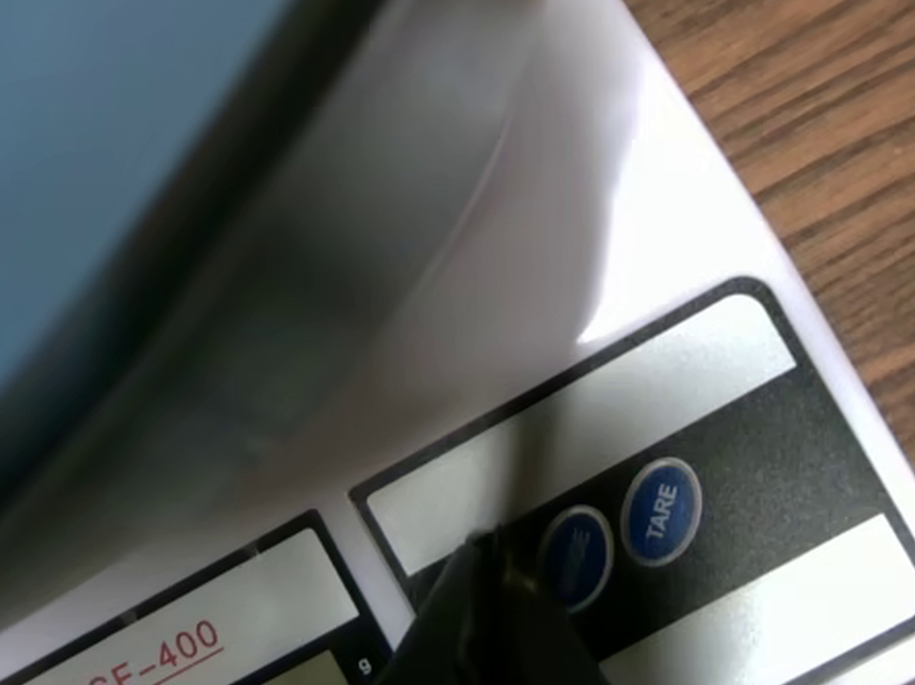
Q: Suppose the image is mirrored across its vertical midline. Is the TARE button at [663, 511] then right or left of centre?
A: left
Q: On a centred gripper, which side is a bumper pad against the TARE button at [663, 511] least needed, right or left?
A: left
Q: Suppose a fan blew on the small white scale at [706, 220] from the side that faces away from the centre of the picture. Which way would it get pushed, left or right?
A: left
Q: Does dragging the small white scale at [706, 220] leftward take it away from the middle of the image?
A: no
